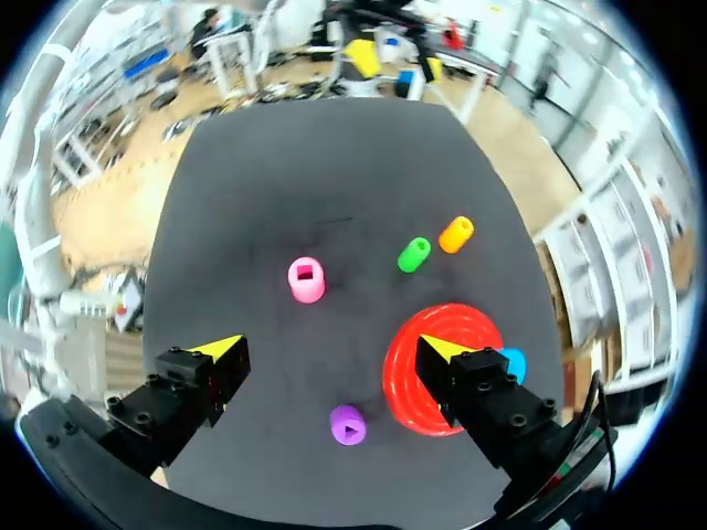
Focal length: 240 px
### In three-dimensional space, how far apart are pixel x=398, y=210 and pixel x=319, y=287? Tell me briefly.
Around 17.1 centimetres, point to point.

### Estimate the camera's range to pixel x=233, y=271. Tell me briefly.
Looks like 29.2 centimetres.

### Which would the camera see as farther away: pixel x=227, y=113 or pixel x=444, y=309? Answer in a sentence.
Pixel x=227, y=113 lies farther out.

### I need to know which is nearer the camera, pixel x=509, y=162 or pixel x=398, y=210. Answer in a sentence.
Pixel x=398, y=210 is nearer the lens.

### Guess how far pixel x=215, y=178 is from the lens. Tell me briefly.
Approximately 35.8 centimetres.

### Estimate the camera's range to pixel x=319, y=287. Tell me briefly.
Roughly 25.6 centimetres.

